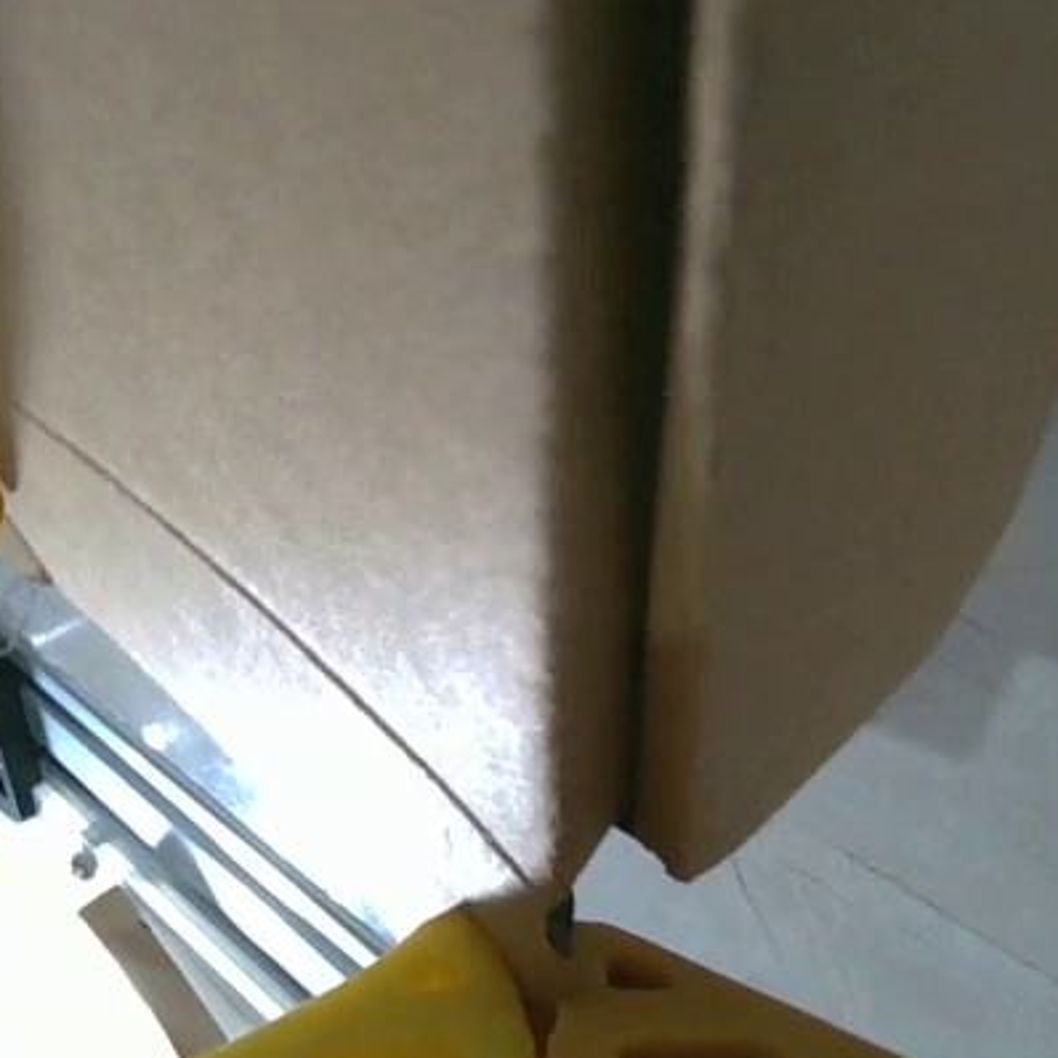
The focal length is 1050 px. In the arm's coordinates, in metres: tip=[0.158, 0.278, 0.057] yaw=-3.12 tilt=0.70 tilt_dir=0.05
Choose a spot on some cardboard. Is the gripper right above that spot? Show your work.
Cardboard: at (296, 256)
Where the gripper would land: (798, 733)
Offset right in the picture ≈ -0.011 m
Offset up in the picture ≈ 0.062 m
Picture right, in the arm's axes = (cos(yaw), sin(yaw)) = (cos(-3.12), sin(-3.12)) = (-1.000, -0.022)
Picture up, in the arm's axes = (-sin(yaw), cos(yaw)) = (0.022, -1.000)
Move = offset right × picture right + offset up × picture up = -0.011 × (-1.000, -0.022) + 0.062 × (0.022, -1.000) = (0.012, -0.062) m
New position = tip + move = (0.158, 0.278) + (0.012, -0.062) = (0.170, 0.216) m
Length of the move = √(0.012² + (-0.062)²) = 0.063 m
Lined up (within 0.02 m)? 0.063 ≥ 0.02, so no
